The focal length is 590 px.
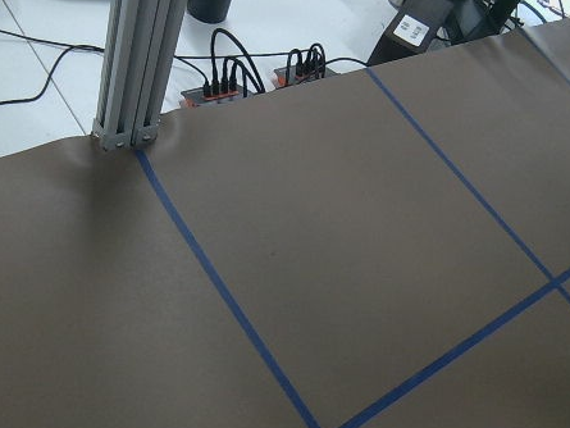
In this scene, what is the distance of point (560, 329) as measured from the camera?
70.9cm

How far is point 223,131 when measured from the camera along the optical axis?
2.355ft

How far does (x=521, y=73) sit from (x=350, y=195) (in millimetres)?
495

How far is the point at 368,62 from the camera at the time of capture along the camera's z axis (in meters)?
1.08

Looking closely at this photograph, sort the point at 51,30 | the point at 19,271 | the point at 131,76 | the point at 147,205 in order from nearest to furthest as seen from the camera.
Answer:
1. the point at 19,271
2. the point at 131,76
3. the point at 147,205
4. the point at 51,30

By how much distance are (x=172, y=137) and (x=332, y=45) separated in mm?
505

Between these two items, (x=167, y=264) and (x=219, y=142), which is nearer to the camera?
(x=167, y=264)

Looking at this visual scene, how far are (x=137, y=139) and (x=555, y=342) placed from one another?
0.53 meters

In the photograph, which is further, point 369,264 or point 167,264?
point 369,264

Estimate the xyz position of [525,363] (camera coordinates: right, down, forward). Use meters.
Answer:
(0.264, 0.164, 0.663)

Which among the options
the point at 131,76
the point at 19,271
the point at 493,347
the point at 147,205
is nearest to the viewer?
the point at 19,271

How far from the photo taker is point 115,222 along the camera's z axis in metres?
0.59

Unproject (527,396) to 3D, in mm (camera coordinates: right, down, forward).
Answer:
(255, 193, 636)

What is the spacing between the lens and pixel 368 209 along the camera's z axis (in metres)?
0.72

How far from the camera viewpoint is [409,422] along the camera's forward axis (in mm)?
571

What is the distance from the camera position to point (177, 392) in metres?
0.51

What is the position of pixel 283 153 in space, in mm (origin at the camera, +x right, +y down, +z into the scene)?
(-2, -75, 731)

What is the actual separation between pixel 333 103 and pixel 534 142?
1.089 feet

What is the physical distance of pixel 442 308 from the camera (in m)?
0.67

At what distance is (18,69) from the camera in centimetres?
81.0

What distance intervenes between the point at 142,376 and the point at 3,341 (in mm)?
120

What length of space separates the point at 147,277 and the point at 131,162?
0.14 m

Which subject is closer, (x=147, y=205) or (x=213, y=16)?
(x=147, y=205)
